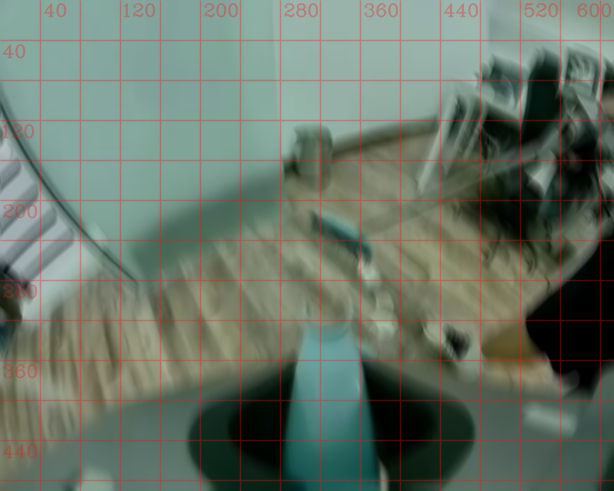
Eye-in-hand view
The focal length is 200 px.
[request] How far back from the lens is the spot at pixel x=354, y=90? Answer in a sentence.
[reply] The spot at pixel x=354, y=90 is at a depth of 1291 mm.
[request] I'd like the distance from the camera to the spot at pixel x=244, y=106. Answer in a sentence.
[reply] The spot at pixel x=244, y=106 is at a depth of 679 mm.
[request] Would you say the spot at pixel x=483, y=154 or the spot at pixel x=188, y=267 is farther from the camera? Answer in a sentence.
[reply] When the spot at pixel x=483, y=154 and the spot at pixel x=188, y=267 are compared by camera distance, the farther is the spot at pixel x=483, y=154.
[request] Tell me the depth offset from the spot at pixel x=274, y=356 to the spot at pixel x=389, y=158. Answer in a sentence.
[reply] The depth of the spot at pixel x=389, y=158 minus the depth of the spot at pixel x=274, y=356 comes out to 957 mm.
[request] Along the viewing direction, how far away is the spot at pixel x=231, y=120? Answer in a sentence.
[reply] From where the picture was taken, the spot at pixel x=231, y=120 is about 686 mm away.
